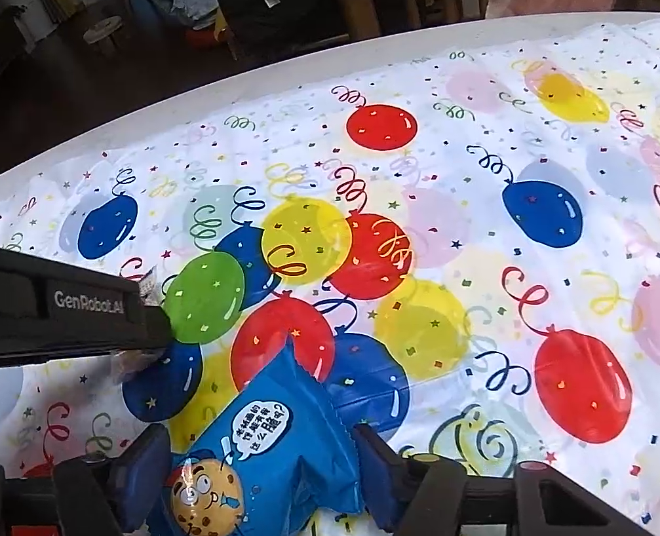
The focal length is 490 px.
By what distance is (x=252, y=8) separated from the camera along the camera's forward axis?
1.432 m

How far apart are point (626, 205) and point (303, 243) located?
162mm

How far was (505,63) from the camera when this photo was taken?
30.2cm

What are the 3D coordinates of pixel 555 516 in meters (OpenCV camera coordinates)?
(0.044, 0.044, 0.077)

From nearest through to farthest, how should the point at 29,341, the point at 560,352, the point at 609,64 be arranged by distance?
1. the point at 29,341
2. the point at 560,352
3. the point at 609,64

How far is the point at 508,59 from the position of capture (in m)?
0.304

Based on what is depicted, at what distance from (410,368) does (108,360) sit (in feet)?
0.455

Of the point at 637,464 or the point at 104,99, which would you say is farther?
the point at 104,99

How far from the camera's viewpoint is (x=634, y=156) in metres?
0.228

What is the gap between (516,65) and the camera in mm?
297

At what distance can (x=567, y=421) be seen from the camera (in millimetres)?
155

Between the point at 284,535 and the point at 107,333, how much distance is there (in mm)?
83

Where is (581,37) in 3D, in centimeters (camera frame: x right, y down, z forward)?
(19.5, -17.7, 30.9)

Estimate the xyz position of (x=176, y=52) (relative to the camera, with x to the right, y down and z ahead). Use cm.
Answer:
(-73.3, -111.2, 223.6)

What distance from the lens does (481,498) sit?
0.085 metres

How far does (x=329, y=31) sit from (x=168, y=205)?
5.053 ft

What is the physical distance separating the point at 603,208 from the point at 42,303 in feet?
0.770

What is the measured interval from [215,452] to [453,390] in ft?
0.306

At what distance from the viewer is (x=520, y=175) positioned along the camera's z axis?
0.234 meters

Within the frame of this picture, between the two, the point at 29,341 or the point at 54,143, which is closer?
the point at 29,341

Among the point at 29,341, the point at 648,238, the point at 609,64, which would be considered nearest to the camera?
the point at 29,341

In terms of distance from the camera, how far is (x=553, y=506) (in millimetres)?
78

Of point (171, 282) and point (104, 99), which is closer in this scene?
point (171, 282)
